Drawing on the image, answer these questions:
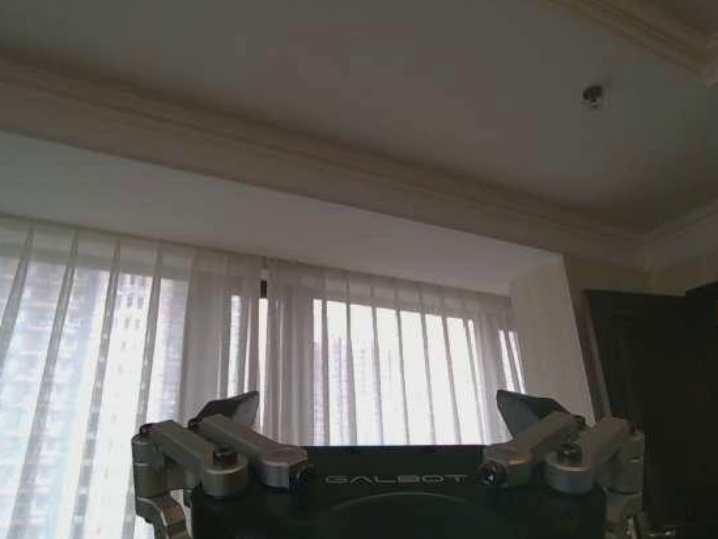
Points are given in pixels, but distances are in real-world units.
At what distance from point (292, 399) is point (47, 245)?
1404 millimetres

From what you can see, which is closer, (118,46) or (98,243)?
(118,46)

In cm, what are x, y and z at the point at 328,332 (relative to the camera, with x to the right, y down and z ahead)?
(-17.2, 36.3, 294.9)

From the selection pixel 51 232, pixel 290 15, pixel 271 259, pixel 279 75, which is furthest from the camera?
pixel 271 259

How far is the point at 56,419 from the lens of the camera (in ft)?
7.085

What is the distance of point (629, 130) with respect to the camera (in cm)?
213.0

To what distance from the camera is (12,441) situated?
205.9 centimetres

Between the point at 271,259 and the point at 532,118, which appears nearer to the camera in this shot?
the point at 532,118

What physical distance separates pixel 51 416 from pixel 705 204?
10.959ft

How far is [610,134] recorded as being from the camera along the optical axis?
215.7 centimetres

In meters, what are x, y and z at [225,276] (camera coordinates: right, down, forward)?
(-0.715, 0.039, 2.763)

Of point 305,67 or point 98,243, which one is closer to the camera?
point 305,67

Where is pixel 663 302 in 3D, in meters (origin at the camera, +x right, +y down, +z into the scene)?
(1.534, 0.169, 2.596)

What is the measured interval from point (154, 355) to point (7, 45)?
4.562ft

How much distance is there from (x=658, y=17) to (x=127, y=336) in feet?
8.129

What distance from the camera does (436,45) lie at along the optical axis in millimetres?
1678

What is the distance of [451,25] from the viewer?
1602 mm

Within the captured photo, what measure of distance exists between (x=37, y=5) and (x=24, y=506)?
1.829 metres

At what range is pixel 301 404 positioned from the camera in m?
2.712

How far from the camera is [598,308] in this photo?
245.9 cm

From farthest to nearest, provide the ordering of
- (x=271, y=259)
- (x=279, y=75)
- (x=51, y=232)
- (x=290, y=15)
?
(x=271, y=259) > (x=51, y=232) > (x=279, y=75) > (x=290, y=15)

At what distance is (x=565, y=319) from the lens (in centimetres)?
260.5

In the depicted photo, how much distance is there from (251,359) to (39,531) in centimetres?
113.7
